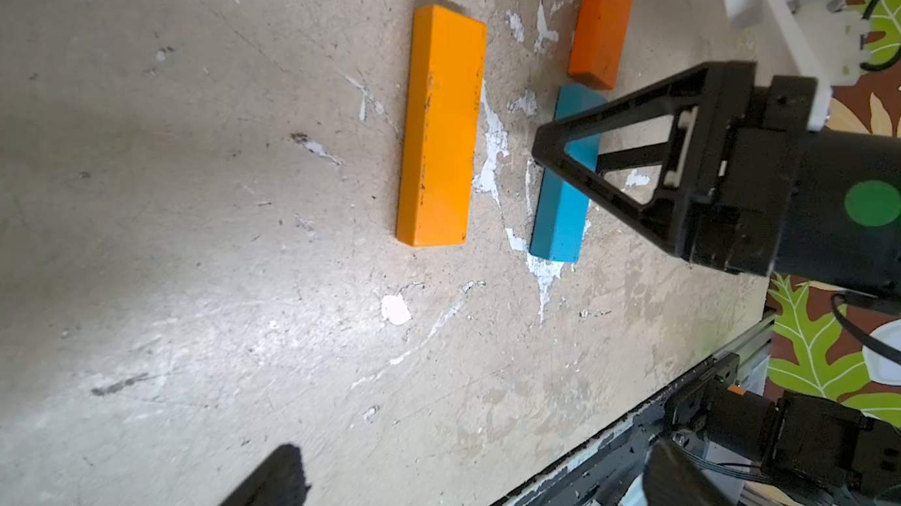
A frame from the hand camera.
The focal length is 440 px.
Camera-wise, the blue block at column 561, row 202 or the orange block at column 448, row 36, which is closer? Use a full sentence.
In the comparison between the blue block at column 561, row 202 and the orange block at column 448, row 36, the closer to the camera is the orange block.

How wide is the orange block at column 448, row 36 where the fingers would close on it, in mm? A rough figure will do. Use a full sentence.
In reality, the orange block at column 448, row 36 is 30 mm wide.

